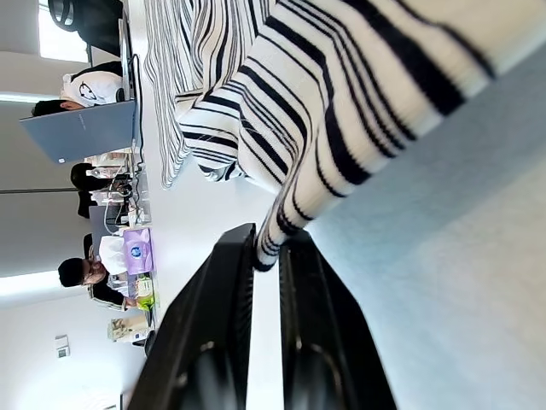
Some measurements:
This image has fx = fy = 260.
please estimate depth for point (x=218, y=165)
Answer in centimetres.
15 centimetres.

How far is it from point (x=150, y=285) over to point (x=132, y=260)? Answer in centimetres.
12 centimetres.

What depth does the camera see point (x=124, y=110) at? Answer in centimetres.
70 centimetres.

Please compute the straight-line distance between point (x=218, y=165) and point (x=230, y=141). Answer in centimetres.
2 centimetres.

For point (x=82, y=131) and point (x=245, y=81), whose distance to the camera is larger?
Point (x=82, y=131).

